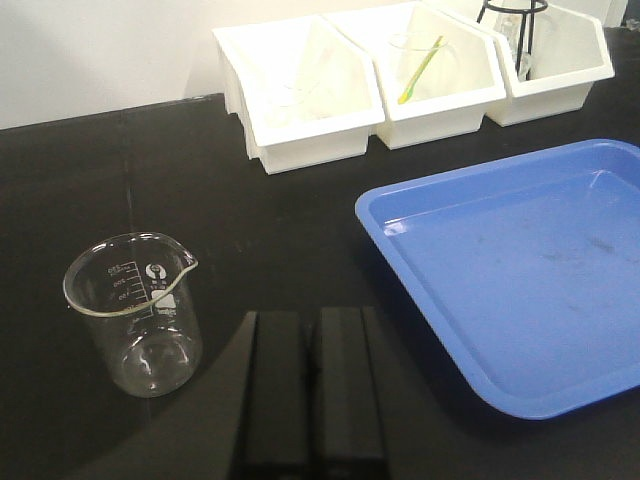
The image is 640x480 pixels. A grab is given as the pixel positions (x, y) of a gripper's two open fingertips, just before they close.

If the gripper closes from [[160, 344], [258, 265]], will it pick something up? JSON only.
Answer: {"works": false, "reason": "slips"}

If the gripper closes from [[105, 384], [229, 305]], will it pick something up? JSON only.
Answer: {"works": false, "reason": "slips"}

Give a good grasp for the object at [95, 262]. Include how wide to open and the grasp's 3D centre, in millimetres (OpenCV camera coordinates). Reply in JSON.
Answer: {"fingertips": [[76, 337], [196, 269]], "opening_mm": 90, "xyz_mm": [-119, 58, 344]}

